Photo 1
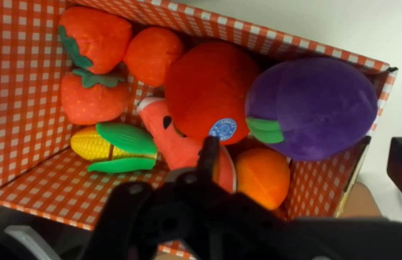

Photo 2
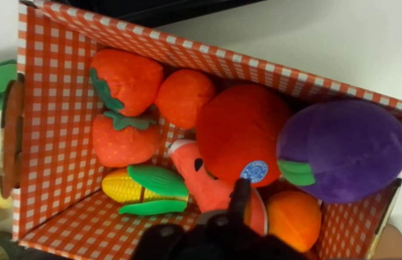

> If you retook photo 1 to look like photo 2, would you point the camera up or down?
up
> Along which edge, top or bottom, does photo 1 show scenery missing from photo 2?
bottom
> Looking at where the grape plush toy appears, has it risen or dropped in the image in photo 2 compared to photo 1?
dropped
